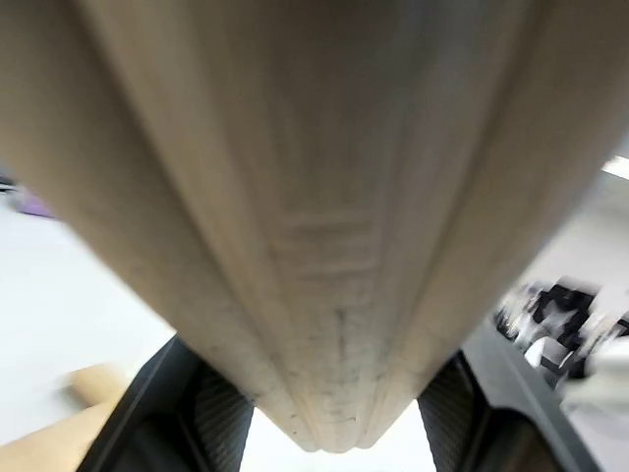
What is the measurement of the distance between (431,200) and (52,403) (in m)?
0.371

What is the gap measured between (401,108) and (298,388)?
5.9cm

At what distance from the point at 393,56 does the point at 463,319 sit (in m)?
0.041

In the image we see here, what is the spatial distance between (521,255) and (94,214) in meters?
0.053

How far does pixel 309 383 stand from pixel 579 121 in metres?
0.061

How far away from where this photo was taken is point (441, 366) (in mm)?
62

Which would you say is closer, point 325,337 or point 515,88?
point 515,88

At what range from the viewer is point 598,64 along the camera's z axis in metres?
0.028

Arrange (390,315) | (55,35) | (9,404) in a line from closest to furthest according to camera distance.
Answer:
(55,35) < (390,315) < (9,404)

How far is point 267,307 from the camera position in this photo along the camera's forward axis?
4.7 cm

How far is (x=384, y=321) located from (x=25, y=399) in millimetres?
363

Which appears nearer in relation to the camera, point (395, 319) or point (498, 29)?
point (498, 29)

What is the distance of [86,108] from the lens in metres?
0.029

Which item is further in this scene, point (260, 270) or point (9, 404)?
point (9, 404)

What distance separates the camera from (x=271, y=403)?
73 mm

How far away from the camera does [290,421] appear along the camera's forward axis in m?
0.081

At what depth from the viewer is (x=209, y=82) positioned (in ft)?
0.091

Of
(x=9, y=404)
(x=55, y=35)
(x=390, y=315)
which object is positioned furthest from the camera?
(x=9, y=404)

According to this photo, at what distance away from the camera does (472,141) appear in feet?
0.103

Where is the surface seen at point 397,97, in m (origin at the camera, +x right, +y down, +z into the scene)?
(0.007, -0.015, 0.029)

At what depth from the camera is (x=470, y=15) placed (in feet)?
0.084

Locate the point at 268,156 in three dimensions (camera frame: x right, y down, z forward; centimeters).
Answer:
(-0.6, -1.0, 3.1)

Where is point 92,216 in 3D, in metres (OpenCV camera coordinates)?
(-0.027, -0.005, 0.035)
